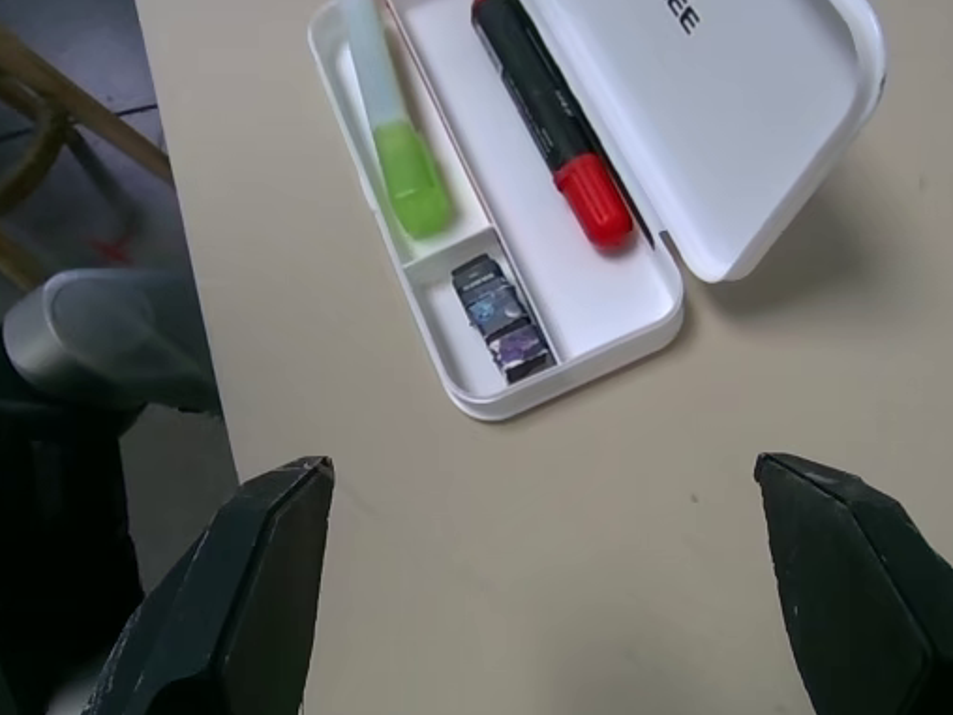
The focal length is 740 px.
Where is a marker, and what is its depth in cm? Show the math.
Location: (558, 122)
Edge pixels: (530, 129), (577, 105)
Size in pixels = sqrt((577 - 530)^2 + (129 - 105)^2) = 53 px
Actual size ≈ 1.9 cm
Depth = focal length * actual size / size in pixels = 740 * 1.9 / 53 = 26.5 cm
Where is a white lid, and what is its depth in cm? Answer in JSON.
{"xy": [723, 98], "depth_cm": 21.4}
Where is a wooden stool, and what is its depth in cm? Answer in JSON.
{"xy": [44, 104], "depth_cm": 107.0}
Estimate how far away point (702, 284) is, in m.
0.253
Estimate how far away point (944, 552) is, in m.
0.210
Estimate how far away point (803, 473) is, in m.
0.106
